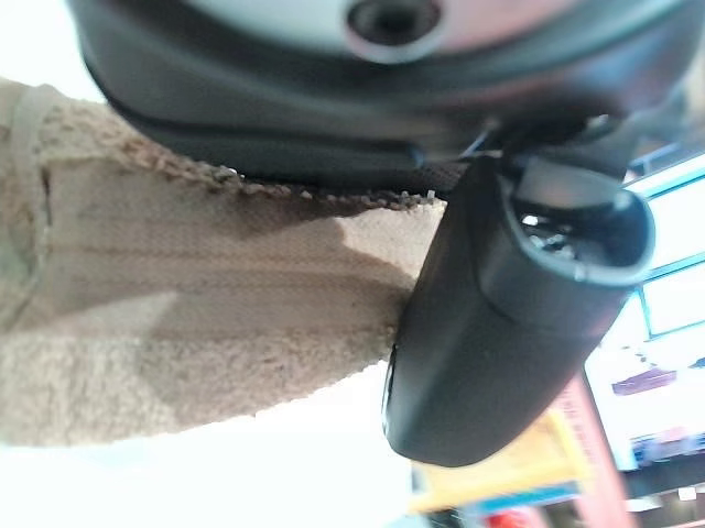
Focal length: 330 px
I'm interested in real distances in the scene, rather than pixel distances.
1. What is the distance between pixel column 628, row 147 and pixel column 23, row 161, measured point to point?
12 cm.
2. What is the distance between pixel column 219, row 358 and pixel column 65, row 425, measured point to point?
4 cm.
3. What is the distance between pixel column 557, row 350 and pixel column 90, row 388, measured point to point?
11 cm.
4. Is the camera closer to pixel column 65, row 425 than to pixel column 628, row 147? Yes or no?
No.
5. How much distance separates the camera from pixel column 219, row 358?
8 cm.
6. Give the depth of pixel column 465, row 167 relative to the camera.
7 cm.
7. Compute the depth of pixel column 90, row 388 in camera coordinates.
8 cm.
8. Distance of pixel column 557, row 350 from camera < 9.7 cm? Yes or no?
Yes.
